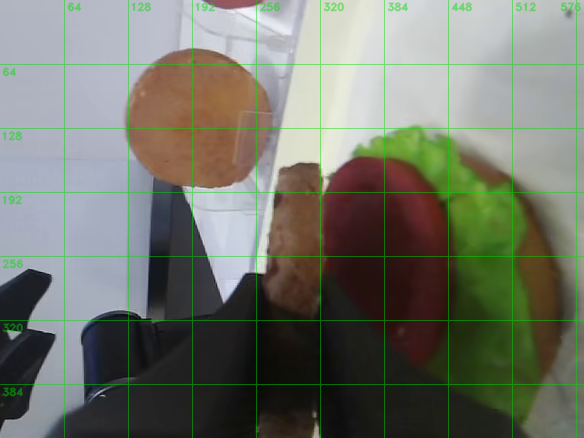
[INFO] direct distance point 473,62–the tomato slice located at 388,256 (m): 0.07
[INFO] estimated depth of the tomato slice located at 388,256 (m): 0.15
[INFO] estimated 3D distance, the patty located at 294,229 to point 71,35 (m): 0.67
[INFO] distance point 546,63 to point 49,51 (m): 0.69
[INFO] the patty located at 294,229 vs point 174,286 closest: patty located at 294,229
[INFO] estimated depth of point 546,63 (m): 0.13
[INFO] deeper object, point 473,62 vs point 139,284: point 139,284
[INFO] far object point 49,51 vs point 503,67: point 49,51
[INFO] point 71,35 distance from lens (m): 0.64
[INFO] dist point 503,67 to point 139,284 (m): 0.99
